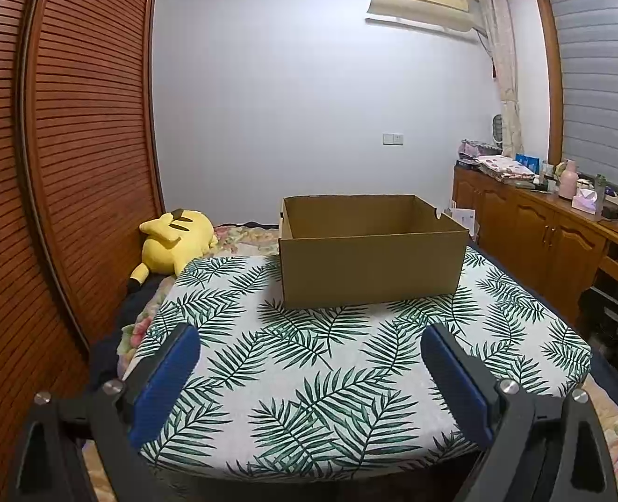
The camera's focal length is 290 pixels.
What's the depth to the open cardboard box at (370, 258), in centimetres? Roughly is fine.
Close to 42 centimetres.
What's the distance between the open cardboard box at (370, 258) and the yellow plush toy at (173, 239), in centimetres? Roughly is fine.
I get 82 centimetres.
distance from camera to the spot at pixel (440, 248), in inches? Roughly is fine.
Approximately 17 inches.
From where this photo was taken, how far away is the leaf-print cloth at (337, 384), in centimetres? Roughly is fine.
Roughly 31 centimetres.
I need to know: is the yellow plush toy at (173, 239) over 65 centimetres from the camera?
Yes.
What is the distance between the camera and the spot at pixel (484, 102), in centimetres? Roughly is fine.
Roughly 194 centimetres.
